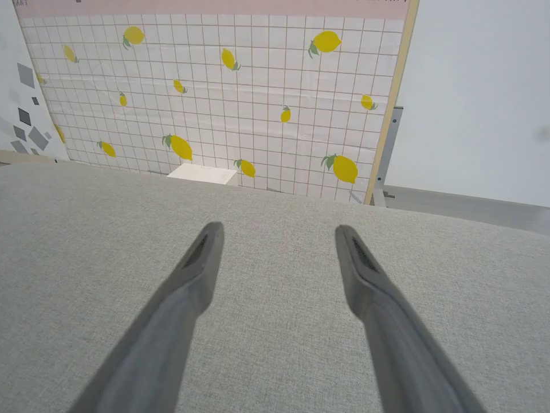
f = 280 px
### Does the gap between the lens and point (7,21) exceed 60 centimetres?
Yes

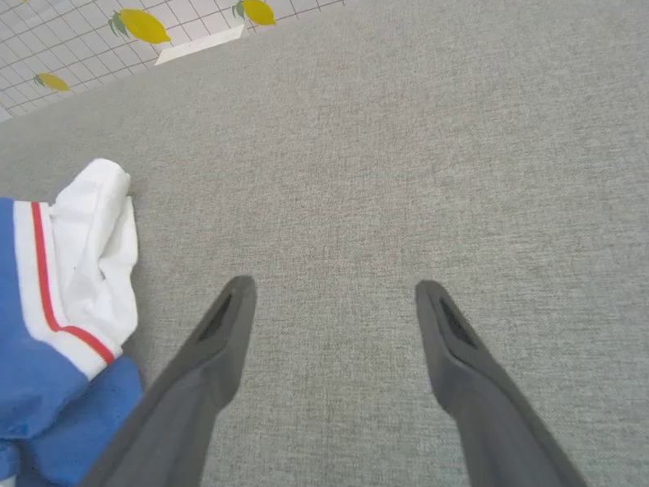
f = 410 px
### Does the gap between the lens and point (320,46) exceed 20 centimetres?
Yes

